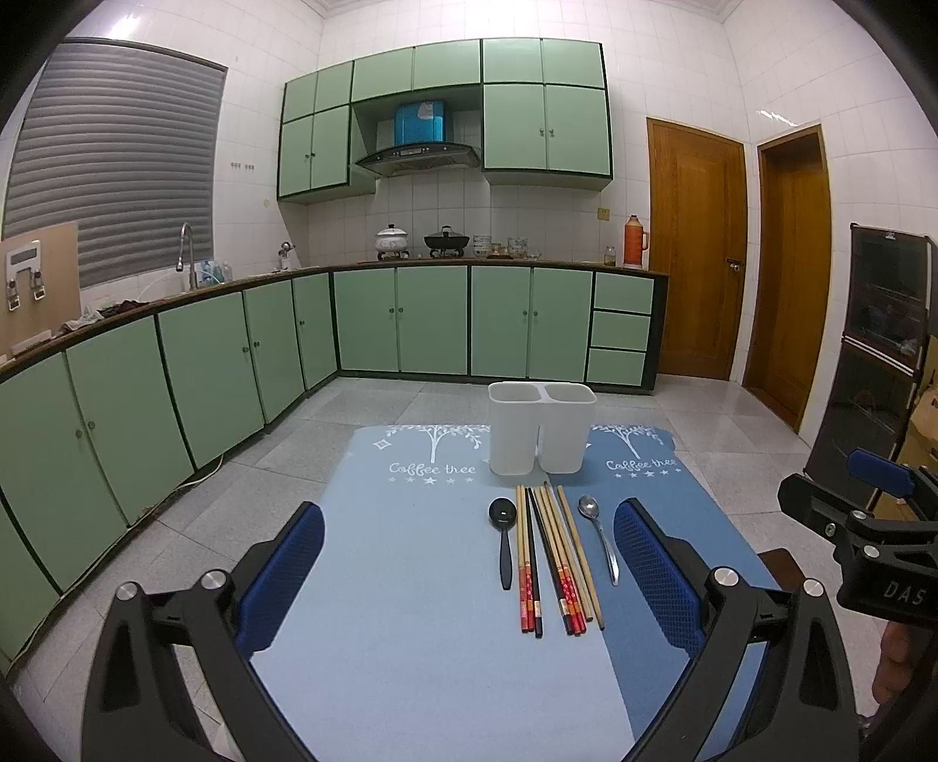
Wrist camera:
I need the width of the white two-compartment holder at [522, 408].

0.143m.

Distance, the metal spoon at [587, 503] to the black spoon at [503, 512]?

0.115m.

